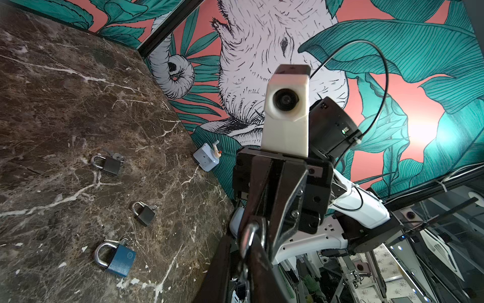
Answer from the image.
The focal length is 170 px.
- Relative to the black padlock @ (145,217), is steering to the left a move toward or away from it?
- toward
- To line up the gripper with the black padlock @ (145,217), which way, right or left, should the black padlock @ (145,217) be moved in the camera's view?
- right
